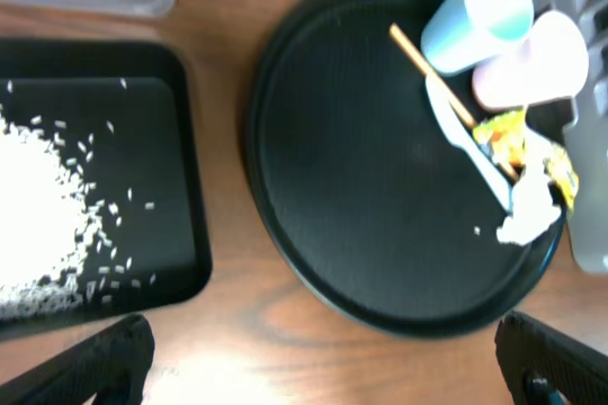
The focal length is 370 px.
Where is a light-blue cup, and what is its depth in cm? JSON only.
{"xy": [476, 28], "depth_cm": 30.7}
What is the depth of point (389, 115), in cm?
36.0
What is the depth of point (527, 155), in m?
0.37
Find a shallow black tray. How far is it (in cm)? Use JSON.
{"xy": [374, 198], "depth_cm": 34.2}
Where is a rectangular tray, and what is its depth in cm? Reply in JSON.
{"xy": [66, 73], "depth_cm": 26.5}
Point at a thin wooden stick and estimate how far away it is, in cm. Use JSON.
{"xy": [399, 37], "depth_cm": 37.1}
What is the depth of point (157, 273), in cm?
27.3
